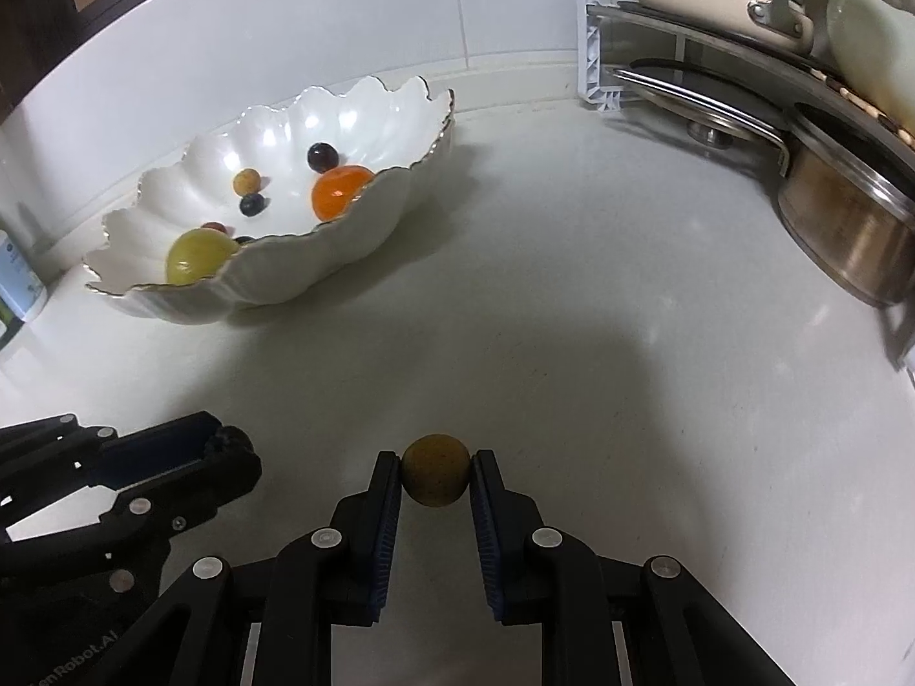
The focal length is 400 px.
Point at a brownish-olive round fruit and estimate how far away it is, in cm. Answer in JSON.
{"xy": [434, 463], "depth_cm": 11.3}
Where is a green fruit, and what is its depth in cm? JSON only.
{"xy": [197, 253], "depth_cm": 17.4}
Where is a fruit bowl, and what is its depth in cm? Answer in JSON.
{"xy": [398, 134], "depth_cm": 27.4}
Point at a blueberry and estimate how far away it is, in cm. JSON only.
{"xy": [323, 157], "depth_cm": 29.3}
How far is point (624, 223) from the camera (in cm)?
22.7
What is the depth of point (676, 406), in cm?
14.9
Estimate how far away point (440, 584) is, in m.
0.124
